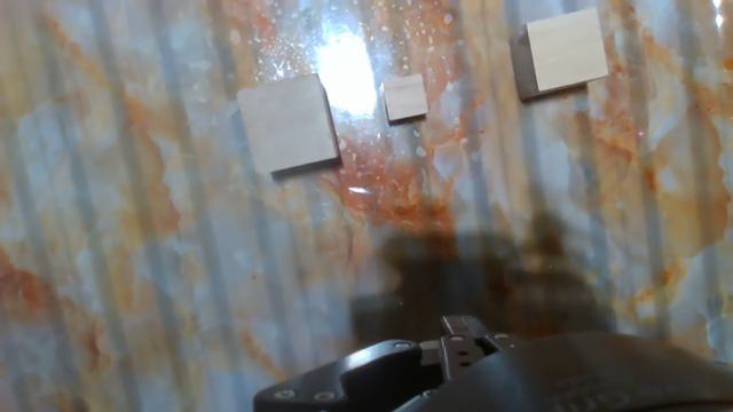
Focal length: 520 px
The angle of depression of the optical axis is 83°.
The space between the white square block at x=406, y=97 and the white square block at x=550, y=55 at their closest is 7.1cm.
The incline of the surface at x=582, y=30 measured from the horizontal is 1°.
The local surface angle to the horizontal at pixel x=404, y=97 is 3°.
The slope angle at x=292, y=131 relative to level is 1°.
